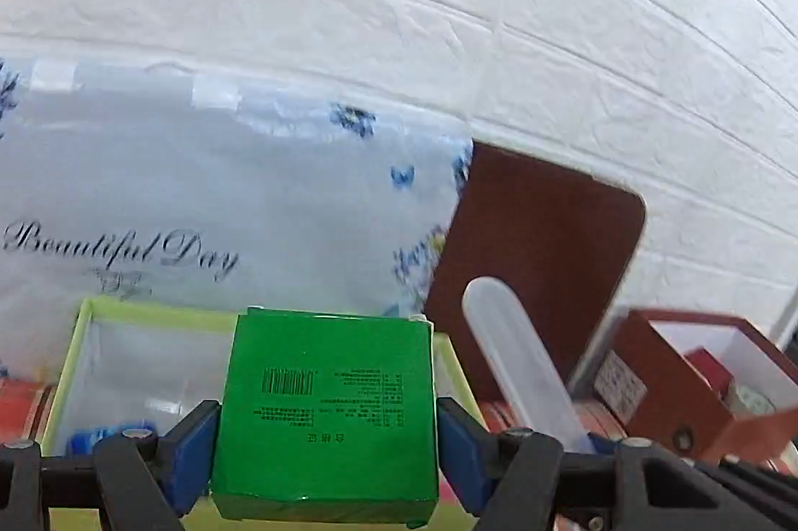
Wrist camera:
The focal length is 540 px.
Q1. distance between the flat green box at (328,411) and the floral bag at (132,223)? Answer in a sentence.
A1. Measured point to point, the flat green box at (328,411) and the floral bag at (132,223) are 25.9 cm apart.

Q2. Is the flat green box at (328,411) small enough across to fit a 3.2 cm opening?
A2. No.

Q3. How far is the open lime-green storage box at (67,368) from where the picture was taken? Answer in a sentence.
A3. In camera coordinates, the open lime-green storage box at (67,368) has a depth of 29.8 cm.

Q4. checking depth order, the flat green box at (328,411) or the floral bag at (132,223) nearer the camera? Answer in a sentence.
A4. Between the floral bag at (132,223) and the flat green box at (328,411), the nearer to the camera turns out to be the flat green box.

